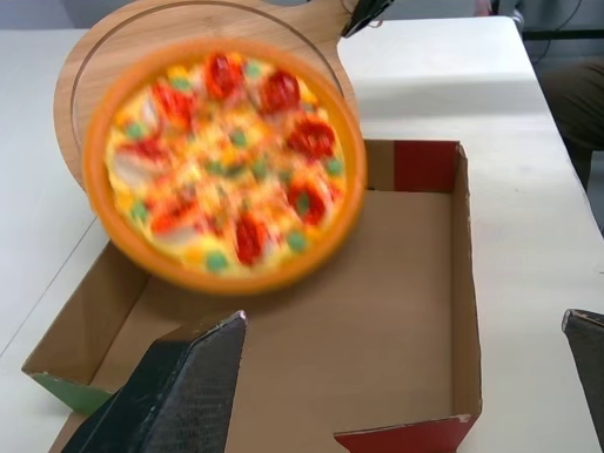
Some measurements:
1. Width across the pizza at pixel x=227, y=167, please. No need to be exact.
14 cm.
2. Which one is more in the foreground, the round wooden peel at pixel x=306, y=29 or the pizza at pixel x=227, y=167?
The pizza.
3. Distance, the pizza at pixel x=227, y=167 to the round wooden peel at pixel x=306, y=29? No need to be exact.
13 cm.
